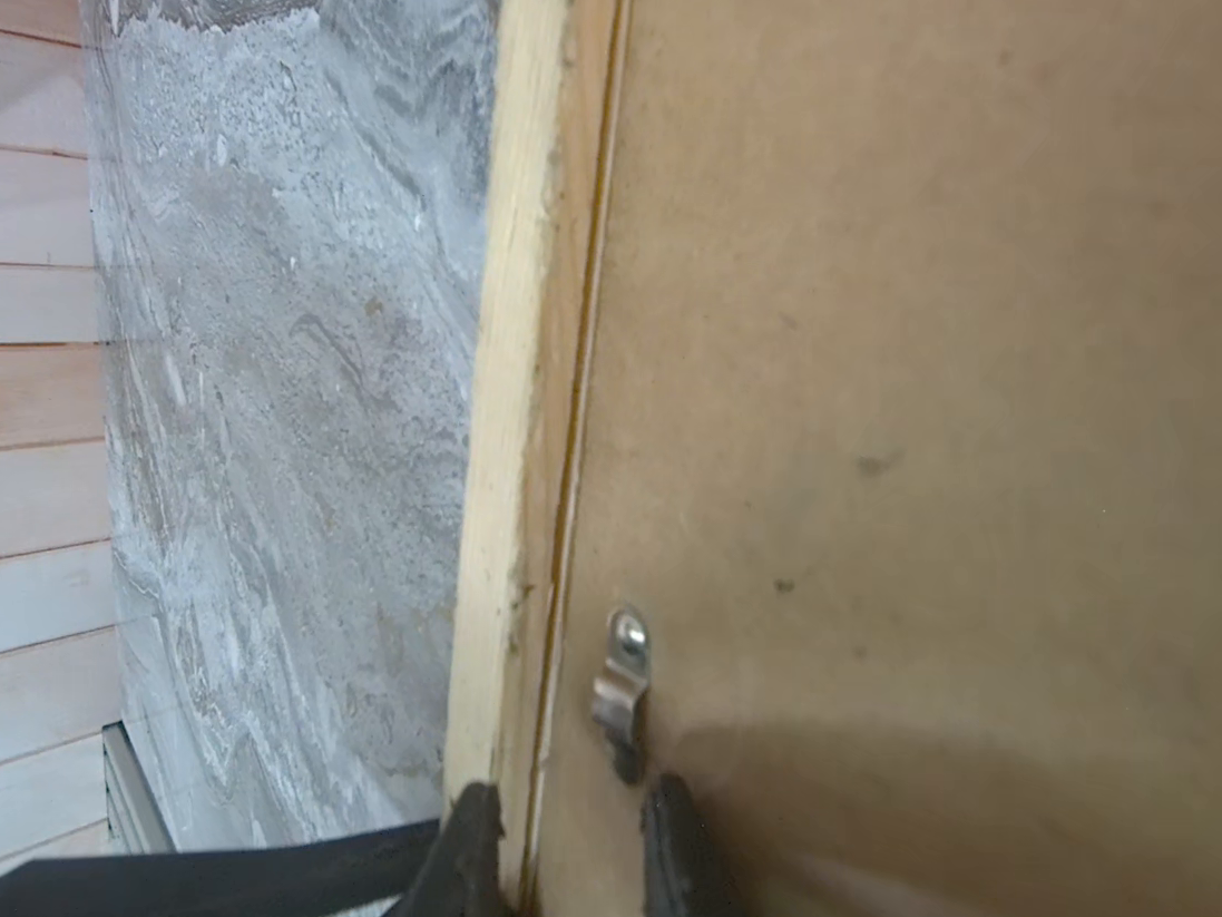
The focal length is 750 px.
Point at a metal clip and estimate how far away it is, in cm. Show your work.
Pixel: (626, 674)
Endpoints: (616, 774), (626, 606)
Size in the image = sqrt((626 - 616)^2 + (774 - 606)^2) = 168 px
True size: about 2.3 cm
Depth = focal length * true size / size in the image = 750 * 2.3 / 168 = 10.3 cm
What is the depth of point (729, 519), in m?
0.087
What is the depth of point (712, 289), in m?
0.086
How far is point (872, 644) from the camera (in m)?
0.074
